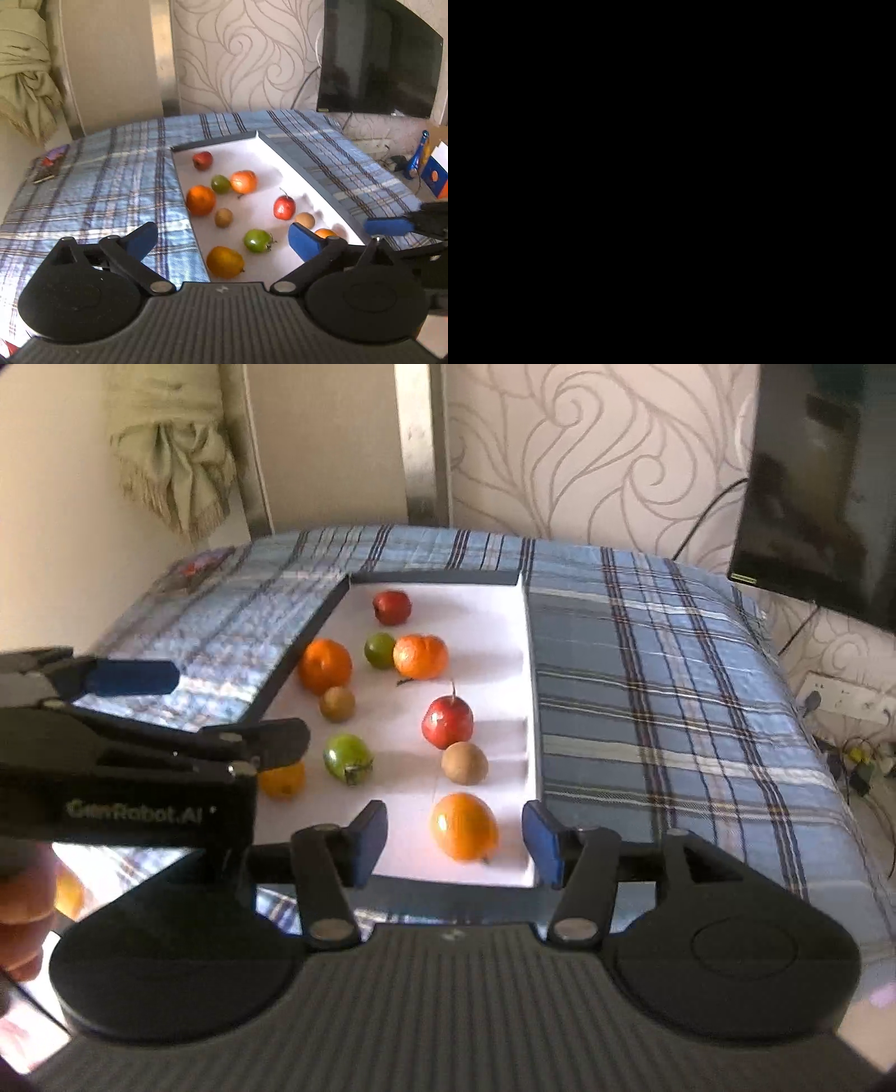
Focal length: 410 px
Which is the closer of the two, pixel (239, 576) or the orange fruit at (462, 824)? The orange fruit at (462, 824)
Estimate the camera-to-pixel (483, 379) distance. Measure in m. 0.479 meters
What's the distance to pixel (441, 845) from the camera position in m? 0.189 meters
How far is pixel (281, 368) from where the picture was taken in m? 0.468 meters
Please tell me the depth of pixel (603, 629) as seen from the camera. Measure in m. 0.367 meters
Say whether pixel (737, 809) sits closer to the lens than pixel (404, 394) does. Yes
